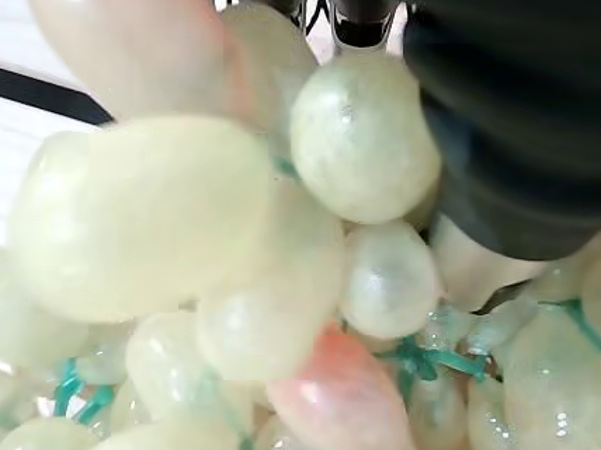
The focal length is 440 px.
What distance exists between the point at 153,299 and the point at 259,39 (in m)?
0.05

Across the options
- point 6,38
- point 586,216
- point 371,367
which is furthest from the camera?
point 6,38

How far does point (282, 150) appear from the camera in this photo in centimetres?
7.4

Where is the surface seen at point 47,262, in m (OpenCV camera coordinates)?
(-0.035, 0.005, 0.063)

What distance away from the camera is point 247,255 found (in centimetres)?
7.0

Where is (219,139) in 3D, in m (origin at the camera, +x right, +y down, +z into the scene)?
(-0.012, -0.013, 0.066)

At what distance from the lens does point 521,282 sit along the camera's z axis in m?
0.08

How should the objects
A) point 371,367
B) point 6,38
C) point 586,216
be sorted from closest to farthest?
point 586,216 → point 371,367 → point 6,38

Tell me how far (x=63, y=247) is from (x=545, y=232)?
0.07 metres

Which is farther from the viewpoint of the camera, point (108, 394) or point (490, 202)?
point (108, 394)

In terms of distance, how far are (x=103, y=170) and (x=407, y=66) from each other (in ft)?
0.15

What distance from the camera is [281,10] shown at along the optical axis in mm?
81

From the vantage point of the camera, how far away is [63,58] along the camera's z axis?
0.07 meters

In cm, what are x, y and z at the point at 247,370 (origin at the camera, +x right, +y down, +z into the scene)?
(-0.9, 2.4, 7.3)

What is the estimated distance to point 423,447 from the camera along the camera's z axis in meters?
0.09

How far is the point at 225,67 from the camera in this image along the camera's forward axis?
69mm

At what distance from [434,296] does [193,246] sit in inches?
1.79

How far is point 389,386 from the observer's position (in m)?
0.08

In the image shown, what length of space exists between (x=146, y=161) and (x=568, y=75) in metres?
0.06

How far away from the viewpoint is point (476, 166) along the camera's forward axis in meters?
0.06

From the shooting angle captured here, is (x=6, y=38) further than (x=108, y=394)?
Yes

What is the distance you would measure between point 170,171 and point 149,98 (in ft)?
0.04
